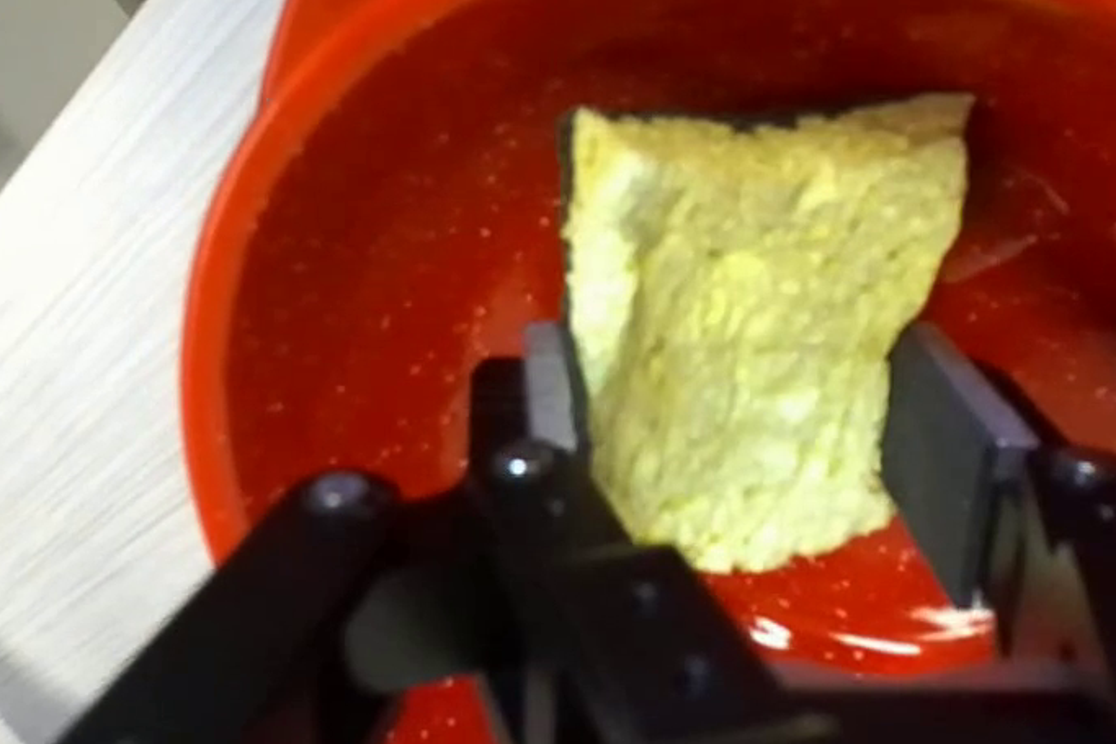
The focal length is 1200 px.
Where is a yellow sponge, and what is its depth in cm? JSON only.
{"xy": [781, 234], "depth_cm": 15.5}
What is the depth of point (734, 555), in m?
0.169
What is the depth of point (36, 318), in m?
0.262
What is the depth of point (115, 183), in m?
0.234
